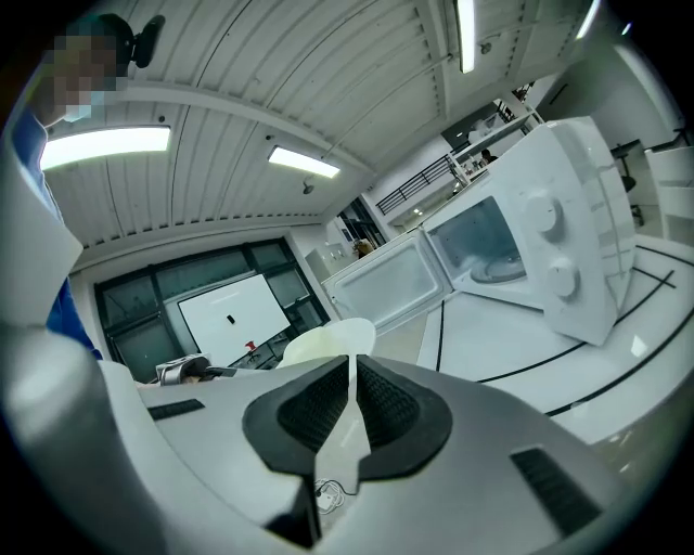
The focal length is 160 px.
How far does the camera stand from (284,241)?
10.090ft

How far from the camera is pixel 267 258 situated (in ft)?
8.971

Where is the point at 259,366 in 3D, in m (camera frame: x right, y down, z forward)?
(-1.198, 1.219, 1.865)

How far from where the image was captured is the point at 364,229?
4.496m

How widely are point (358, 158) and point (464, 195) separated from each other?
8.799 ft

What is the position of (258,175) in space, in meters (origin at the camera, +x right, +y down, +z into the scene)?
(-1.095, -1.229, 1.643)

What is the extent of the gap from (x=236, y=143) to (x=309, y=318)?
8.978 ft

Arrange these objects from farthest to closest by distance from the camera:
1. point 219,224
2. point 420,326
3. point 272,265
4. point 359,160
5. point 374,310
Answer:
point 272,265 > point 359,160 > point 219,224 > point 374,310 > point 420,326

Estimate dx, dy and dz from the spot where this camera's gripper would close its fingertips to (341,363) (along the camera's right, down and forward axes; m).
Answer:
(0.002, 0.001, -0.014)

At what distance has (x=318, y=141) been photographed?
1.533 m

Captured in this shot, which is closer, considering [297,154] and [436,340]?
[436,340]

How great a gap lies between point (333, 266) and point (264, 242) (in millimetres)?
1383

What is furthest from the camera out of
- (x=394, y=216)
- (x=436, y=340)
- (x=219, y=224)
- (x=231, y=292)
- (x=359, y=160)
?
(x=394, y=216)

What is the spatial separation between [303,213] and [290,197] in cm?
70.8

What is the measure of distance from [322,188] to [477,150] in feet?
8.363

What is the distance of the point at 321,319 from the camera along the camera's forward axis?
3.087 m

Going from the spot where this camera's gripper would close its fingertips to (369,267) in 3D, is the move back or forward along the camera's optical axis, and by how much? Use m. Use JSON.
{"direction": "forward", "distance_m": 0.363}

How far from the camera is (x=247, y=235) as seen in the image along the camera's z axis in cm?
235.3

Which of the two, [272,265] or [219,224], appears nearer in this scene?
[219,224]

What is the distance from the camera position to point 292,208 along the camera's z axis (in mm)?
2774

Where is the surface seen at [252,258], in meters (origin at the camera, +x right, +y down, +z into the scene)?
(-1.598, -0.293, 2.452)

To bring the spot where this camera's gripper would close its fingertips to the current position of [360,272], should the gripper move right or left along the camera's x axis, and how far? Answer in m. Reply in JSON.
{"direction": "right", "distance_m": 0.040}

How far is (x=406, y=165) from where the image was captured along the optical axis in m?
4.064

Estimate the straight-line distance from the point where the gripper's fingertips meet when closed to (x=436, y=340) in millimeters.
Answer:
293

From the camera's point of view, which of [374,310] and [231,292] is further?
[231,292]

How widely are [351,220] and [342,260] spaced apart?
1797 mm

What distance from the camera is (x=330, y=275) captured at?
9.029 feet
